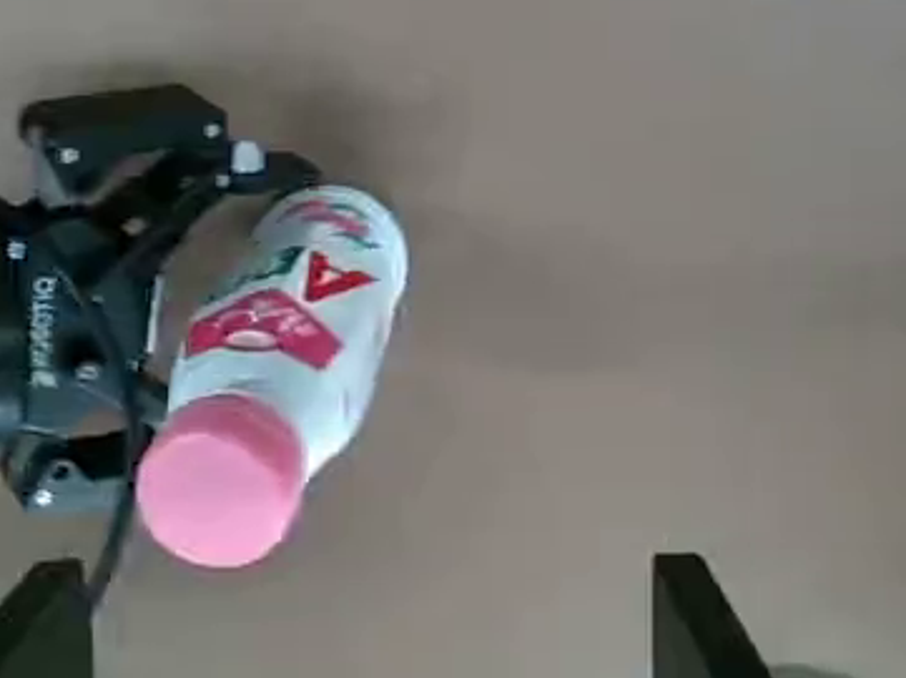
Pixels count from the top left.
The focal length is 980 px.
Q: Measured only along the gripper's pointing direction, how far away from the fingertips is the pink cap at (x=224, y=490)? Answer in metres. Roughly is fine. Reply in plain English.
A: Along the tool axis, the pink cap at (x=224, y=490) sits beyond the tool tip by 0.08 metres.
